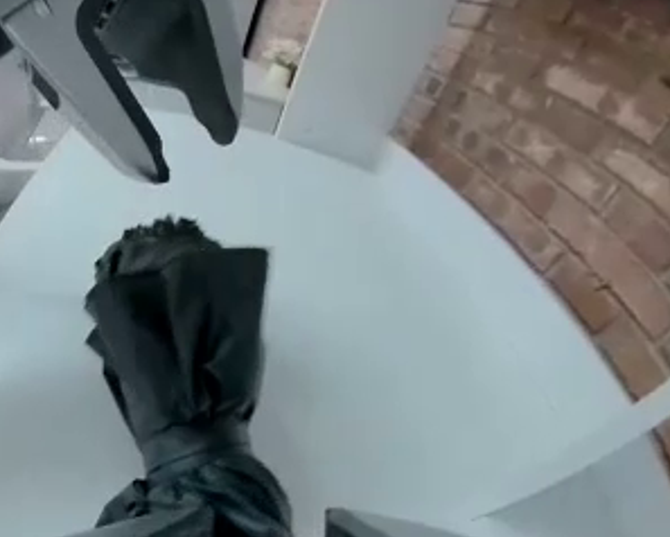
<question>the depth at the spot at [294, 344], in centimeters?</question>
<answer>Around 30.1 cm</answer>
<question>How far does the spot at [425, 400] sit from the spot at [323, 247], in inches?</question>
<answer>Around 9.1 in</answer>
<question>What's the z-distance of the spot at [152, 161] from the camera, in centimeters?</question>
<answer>Around 15.2 cm</answer>
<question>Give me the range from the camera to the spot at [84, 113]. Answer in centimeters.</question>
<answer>Around 12.5 cm</answer>
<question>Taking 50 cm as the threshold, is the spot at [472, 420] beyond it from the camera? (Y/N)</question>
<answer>N</answer>
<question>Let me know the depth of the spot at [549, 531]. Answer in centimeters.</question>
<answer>Around 21.7 cm</answer>
